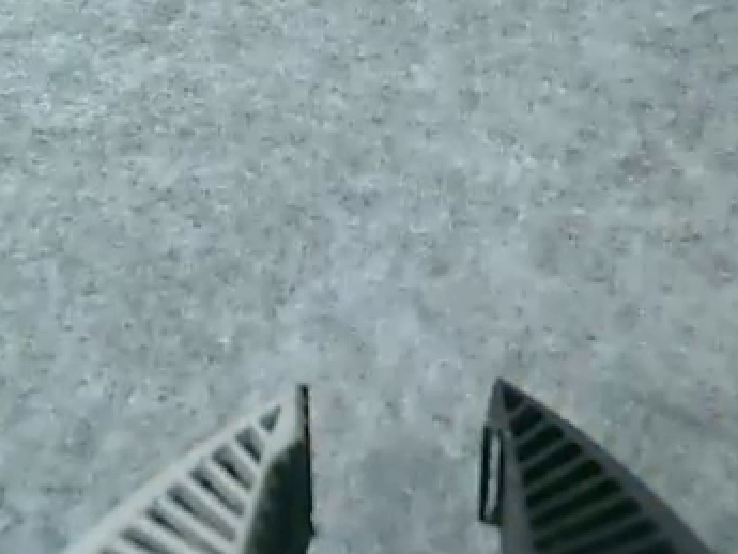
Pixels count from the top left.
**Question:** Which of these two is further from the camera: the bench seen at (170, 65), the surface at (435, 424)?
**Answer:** The bench seen at (170, 65) is the more distant one.

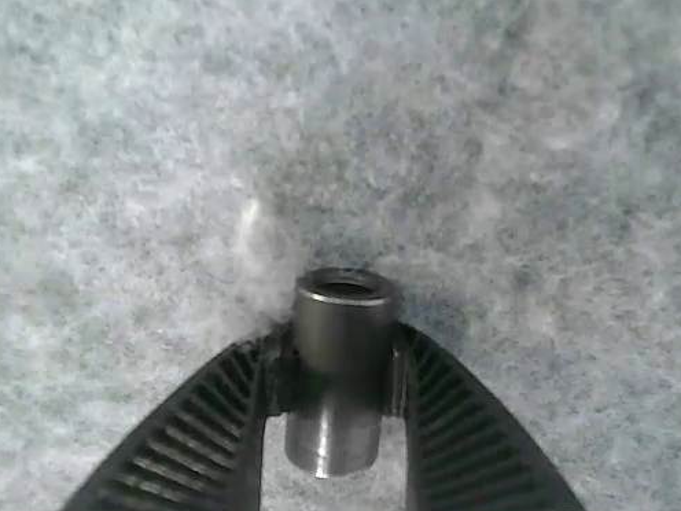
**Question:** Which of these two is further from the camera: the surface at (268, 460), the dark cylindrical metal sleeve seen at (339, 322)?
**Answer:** The surface at (268, 460) is the more distant one.

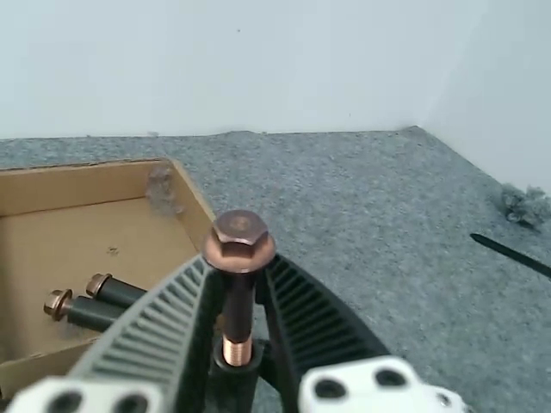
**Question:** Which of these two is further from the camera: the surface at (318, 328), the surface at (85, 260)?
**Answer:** The surface at (85, 260) is the more distant one.

